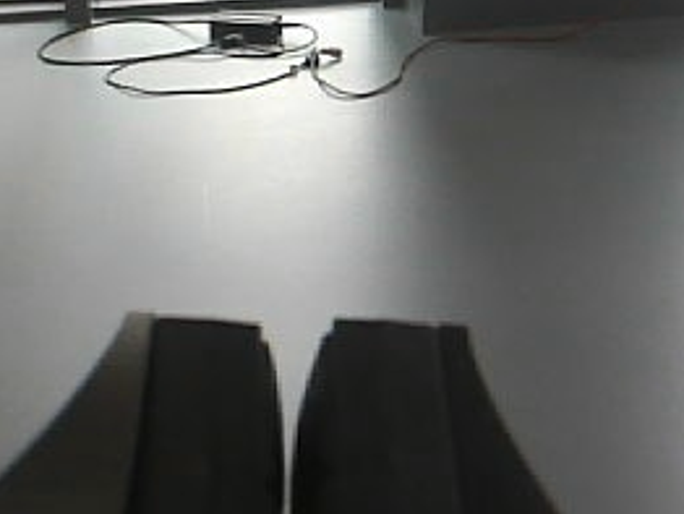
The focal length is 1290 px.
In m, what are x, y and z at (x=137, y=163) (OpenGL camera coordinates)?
(-0.386, 0.178, -2.420)

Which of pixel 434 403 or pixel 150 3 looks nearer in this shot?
pixel 434 403

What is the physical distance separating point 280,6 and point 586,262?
1.44 meters

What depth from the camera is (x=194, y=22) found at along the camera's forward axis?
3.14 metres

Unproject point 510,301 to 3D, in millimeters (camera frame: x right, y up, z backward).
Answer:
(252, -64, -1958)

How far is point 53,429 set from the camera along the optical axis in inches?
4.00

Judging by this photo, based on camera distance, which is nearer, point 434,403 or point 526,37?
point 434,403

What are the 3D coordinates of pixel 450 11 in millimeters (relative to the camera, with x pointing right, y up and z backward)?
(263, 586, -3054)

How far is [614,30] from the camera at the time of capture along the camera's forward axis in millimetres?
3036

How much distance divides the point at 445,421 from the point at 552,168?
229.5 cm

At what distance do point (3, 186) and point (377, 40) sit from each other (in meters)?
1.04

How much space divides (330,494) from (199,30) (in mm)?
3076

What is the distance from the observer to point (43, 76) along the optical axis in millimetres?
2837

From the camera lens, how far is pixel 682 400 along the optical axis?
1737mm

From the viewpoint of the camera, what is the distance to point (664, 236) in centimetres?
212.8

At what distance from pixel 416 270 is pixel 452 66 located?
92.3 cm

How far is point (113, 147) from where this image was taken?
8.154 feet

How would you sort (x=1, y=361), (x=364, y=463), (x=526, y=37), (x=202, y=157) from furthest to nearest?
(x=526, y=37) → (x=202, y=157) → (x=1, y=361) → (x=364, y=463)

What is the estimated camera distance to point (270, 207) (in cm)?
225.1

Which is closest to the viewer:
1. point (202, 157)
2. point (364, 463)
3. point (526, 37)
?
point (364, 463)

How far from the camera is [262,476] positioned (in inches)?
3.88

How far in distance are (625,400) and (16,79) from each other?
1.65 metres

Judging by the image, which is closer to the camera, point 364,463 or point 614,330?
point 364,463
